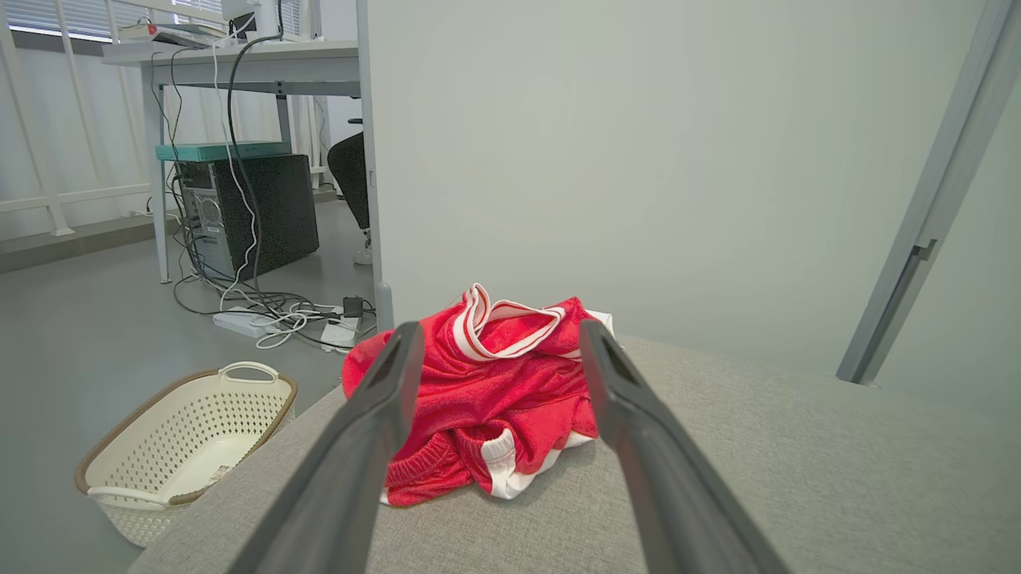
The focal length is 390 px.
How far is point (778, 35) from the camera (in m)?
0.554
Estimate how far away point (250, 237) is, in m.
1.577
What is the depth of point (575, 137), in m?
0.705
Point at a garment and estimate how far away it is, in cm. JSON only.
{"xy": [501, 407], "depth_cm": 27.4}
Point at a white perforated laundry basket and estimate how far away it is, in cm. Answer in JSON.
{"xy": [171, 449], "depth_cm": 71.2}
